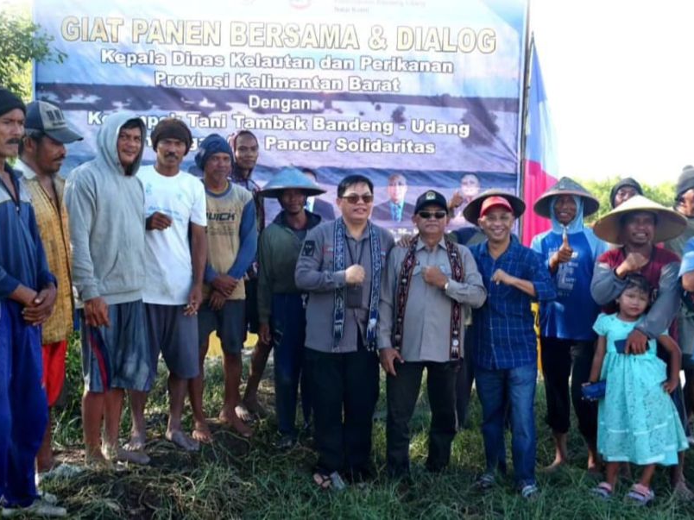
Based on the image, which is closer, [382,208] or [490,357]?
[490,357]

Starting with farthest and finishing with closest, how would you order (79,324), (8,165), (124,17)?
(124,17)
(79,324)
(8,165)

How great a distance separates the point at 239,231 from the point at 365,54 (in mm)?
2645

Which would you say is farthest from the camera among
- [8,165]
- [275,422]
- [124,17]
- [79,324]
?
[124,17]

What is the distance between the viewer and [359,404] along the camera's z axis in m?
4.27

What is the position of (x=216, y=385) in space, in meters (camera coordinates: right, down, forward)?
(-1.13, 1.08, 6.10)

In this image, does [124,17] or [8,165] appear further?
[124,17]

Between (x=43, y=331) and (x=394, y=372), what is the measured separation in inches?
75.9

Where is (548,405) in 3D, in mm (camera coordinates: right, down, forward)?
(1356, 982, 4700)

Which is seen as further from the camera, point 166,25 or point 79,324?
point 166,25

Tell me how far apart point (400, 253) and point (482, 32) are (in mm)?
3262

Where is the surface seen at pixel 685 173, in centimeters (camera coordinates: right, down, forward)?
(262, -67, 537)

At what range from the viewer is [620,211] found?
13.8 feet

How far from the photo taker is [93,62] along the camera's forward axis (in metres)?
6.49

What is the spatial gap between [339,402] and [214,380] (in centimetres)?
227

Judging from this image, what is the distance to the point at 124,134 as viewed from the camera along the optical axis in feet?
12.8

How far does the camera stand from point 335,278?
4.05 meters

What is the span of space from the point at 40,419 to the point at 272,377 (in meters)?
3.27

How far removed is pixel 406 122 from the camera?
6.63m

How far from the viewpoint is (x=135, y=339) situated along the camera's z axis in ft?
12.9

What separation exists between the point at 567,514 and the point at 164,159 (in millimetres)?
3074

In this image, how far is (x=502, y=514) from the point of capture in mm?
3903

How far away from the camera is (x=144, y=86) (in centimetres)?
653
